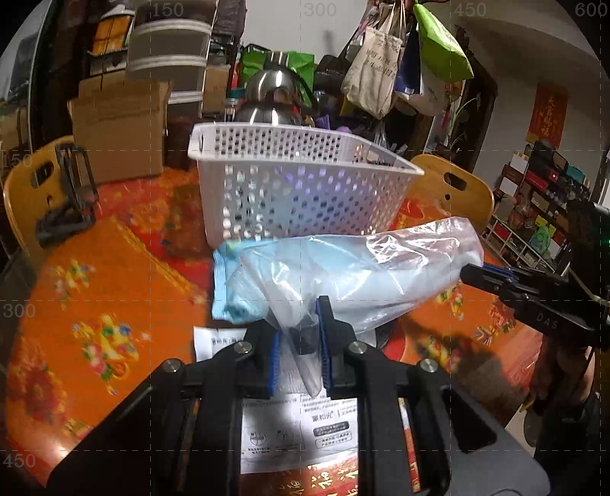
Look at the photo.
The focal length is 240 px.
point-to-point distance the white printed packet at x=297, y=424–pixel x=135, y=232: 11.8in
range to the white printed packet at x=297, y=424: 4.7in
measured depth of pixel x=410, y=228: 6.8in
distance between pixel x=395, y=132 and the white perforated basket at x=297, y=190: 38.1in
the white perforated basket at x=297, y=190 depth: 9.1in
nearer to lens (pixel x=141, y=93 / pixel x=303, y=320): pixel x=303, y=320
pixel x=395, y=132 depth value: 37.4in
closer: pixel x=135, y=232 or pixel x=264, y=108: pixel x=135, y=232
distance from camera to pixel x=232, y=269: 8.0in
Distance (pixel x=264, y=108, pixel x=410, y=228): 16.5in
